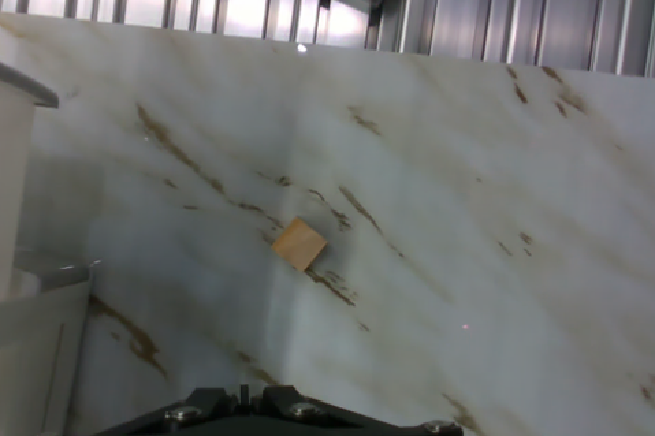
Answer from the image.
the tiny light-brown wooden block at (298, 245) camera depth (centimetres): 44.4
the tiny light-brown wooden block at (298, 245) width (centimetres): 2.9
